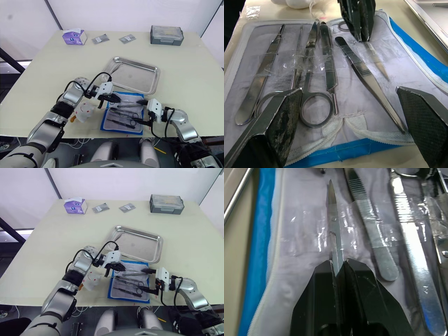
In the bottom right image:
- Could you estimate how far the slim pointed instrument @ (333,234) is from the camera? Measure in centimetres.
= 11.6
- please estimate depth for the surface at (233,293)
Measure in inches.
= 4.0
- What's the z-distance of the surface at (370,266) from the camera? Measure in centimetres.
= 10.9
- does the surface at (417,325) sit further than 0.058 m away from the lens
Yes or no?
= yes
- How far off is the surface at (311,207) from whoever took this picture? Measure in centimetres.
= 12.6
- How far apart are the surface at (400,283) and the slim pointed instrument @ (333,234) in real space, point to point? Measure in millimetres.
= 47
